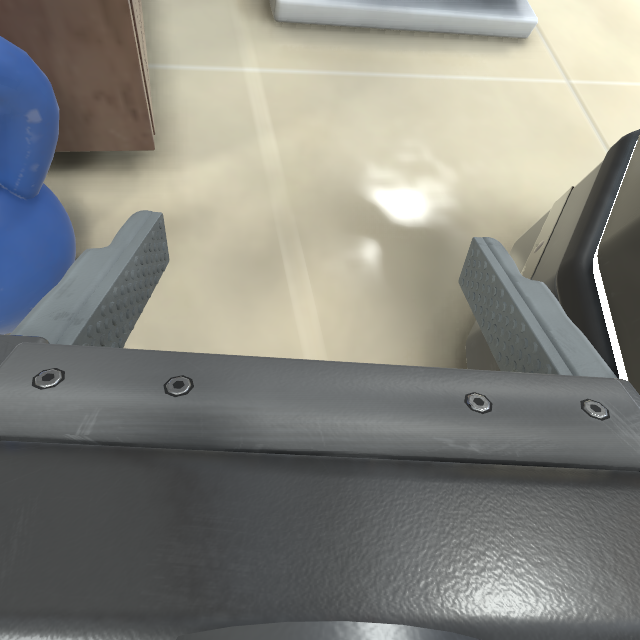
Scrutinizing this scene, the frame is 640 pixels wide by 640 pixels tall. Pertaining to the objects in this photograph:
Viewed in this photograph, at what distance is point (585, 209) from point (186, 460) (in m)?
0.312

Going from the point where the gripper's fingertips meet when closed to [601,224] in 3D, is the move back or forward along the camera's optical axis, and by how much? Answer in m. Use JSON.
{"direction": "forward", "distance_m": 0.102}

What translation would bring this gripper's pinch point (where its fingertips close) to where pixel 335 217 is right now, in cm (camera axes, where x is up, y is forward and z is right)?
(7.7, 27.5, 1.6)

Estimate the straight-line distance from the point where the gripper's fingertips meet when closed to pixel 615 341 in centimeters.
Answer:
17.1

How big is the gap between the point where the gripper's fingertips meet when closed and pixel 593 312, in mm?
168

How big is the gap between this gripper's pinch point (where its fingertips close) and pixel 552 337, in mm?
84

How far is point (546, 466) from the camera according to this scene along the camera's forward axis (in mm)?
67

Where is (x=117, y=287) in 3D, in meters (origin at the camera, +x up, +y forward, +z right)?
(0.009, 0.117, -0.055)

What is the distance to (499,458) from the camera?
66mm

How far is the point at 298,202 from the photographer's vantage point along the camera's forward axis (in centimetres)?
43.5

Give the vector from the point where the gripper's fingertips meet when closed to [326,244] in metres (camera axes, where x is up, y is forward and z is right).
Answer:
(0.047, 0.260, 0.007)

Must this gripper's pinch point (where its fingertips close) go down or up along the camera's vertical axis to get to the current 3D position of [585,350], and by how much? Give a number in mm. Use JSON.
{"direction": "down", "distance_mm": 34}

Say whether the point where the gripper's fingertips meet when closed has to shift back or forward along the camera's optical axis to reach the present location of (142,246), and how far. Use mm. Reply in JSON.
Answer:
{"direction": "back", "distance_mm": 27}

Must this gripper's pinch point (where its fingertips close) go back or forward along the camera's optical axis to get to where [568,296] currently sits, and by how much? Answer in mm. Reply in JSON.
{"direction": "forward", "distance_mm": 89}

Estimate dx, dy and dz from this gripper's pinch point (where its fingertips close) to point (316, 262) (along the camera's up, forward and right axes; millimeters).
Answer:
(28, 249, -3)

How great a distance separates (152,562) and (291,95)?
526 mm

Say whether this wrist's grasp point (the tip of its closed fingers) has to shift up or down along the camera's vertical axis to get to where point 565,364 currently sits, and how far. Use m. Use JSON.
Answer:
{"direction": "down", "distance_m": 0.037}

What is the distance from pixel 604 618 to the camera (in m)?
0.048

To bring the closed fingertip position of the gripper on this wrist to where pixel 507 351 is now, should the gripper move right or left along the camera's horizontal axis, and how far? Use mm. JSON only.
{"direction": "right", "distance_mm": 55}

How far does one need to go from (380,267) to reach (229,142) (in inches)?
7.98
